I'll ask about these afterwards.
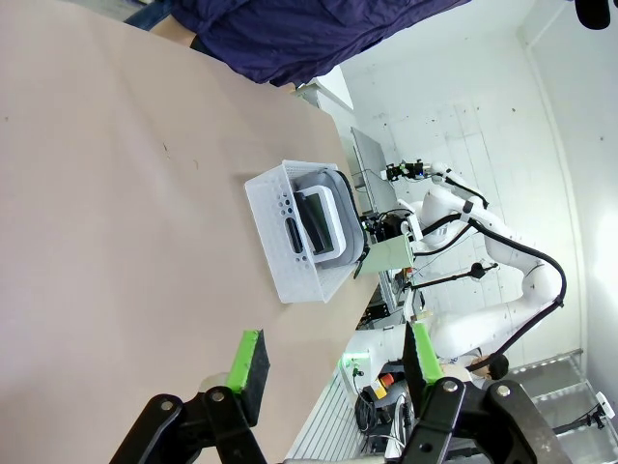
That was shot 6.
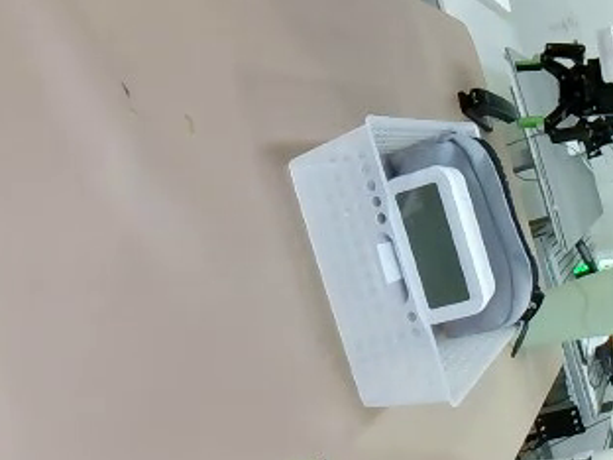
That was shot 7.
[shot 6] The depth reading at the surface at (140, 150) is 329 mm.
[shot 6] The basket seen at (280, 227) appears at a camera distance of 499 mm.
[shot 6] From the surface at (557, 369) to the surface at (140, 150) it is 4095 mm.
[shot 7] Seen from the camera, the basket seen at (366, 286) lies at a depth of 501 mm.
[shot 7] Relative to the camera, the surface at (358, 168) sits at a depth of 490 mm.
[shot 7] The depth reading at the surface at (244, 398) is 411 mm.
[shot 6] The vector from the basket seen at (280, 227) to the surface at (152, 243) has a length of 211 mm.
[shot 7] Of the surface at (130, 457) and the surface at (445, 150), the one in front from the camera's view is the surface at (130, 457).
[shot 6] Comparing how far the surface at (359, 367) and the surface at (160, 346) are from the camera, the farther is the surface at (359, 367).
